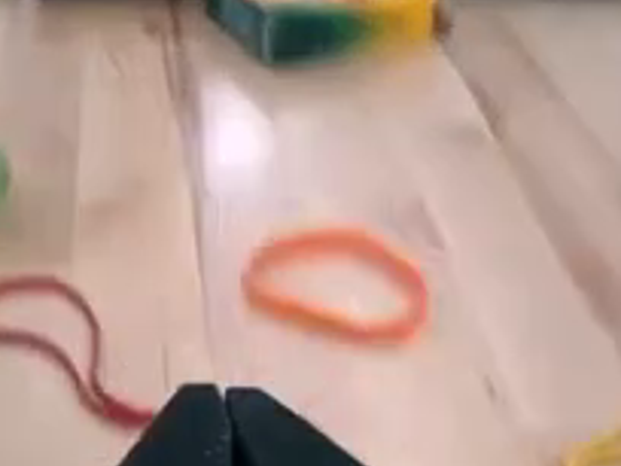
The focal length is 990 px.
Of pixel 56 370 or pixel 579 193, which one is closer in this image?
pixel 56 370

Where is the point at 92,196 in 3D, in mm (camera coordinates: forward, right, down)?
(385, -87, -14)

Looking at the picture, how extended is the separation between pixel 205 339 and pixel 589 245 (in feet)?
0.519

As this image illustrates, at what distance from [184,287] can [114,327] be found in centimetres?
3.2

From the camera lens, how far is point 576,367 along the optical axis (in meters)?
0.335

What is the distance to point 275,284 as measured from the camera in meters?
0.352

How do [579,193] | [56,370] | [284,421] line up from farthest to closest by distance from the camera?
1. [579,193]
2. [56,370]
3. [284,421]

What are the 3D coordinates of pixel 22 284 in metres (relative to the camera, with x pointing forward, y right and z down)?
(0.334, -0.101, 0.018)

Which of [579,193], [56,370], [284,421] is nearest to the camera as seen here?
[284,421]

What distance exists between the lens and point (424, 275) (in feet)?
1.198

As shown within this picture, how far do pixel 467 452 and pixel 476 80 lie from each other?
25.3 cm

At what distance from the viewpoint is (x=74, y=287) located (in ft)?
1.103

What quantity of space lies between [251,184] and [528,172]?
0.118 metres

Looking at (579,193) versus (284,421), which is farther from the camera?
(579,193)

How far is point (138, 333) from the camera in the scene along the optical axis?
321 millimetres

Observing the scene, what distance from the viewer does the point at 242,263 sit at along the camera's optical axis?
0.360 m

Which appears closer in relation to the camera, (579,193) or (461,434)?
(461,434)

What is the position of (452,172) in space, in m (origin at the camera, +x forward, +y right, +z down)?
(0.430, 0.057, -0.025)

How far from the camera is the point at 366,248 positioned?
37.4cm

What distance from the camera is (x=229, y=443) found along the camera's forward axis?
0.088m

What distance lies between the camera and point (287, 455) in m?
0.086

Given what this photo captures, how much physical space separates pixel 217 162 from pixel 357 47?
0.132m

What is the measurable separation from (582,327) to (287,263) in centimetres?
10.2
